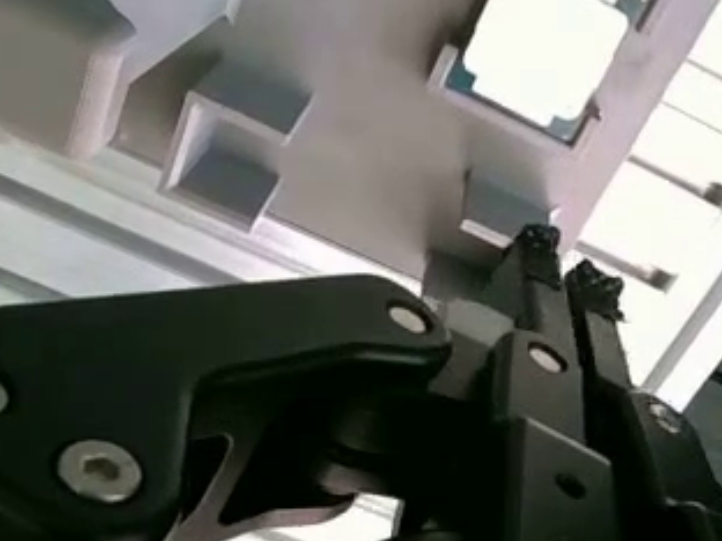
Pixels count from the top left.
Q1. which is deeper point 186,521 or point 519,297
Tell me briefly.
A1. Farther: point 519,297

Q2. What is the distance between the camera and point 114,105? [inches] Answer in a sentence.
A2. It's roughly 7.9in from the lens.

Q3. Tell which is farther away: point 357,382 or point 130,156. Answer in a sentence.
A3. Point 130,156 is the farther one.

